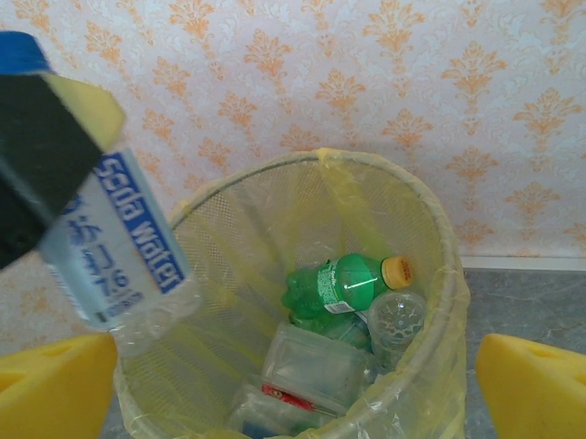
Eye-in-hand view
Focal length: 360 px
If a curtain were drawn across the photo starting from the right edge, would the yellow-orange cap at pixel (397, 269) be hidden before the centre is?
yes
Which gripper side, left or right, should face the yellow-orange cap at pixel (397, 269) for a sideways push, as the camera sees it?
right
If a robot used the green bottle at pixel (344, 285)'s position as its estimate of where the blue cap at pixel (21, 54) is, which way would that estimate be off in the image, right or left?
right
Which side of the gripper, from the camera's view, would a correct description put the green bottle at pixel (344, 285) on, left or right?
right
